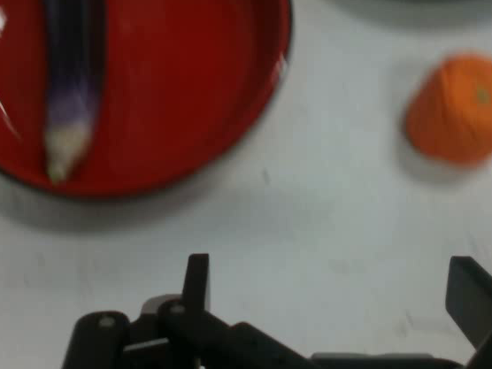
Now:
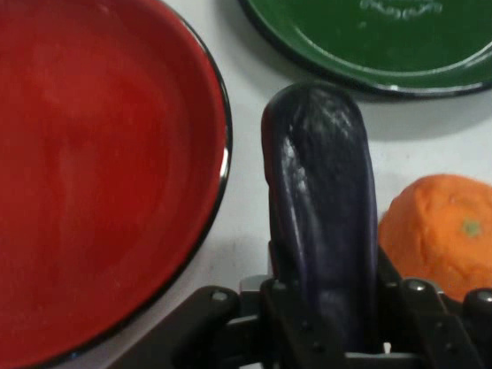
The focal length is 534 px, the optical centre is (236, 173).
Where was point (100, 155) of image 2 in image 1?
[187, 43]
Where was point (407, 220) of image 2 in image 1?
[432, 91]
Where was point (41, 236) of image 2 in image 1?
[143, 103]
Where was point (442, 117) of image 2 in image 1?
[469, 18]
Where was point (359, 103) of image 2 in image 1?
[400, 6]
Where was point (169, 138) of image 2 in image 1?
[242, 30]
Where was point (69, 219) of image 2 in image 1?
[164, 92]
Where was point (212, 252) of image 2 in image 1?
[275, 120]
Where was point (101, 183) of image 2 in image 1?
[188, 65]
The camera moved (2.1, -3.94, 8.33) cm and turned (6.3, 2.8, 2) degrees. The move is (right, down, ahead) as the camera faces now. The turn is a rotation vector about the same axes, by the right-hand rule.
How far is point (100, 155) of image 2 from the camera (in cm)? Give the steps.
In image 1: (187, 43)
Lens distortion: small
Corrected for the turn = (187, 43) rotated by (-6.3, -2.8, -2) degrees = (158, 105)
Disparity in x = 158 − 100 = 58 px
Pixels from centre = 158 − 236 = -78 px
Depth = (focal length × move right − pixels from centre × move ahead) / disparity = (534 × 2.1 − (-78) × 8.33) / 58 = (1121.4 − (-649.74)) / 58 = 1771.14 / 58 = 30.5 cm
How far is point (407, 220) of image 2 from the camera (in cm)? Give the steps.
In image 1: (432, 91)
Lens distortion: small
Corrected for the turn = (432, 91) rotated by (-6.3, -2.8, -2) degrees = (399, 145)
Disparity in y = 145 − 220 = -75 px
Pixels from centre = 145 − 173 = -28 px
Depth = (focal length × move down − pixels from centre × move ahead) / disparity = (534 × (-3.94) − (-28) × 8.33) / (-75) = (-2103.96 − (-233.24)) / (-75) = -1870.72 / (-75) = 24.9 cm
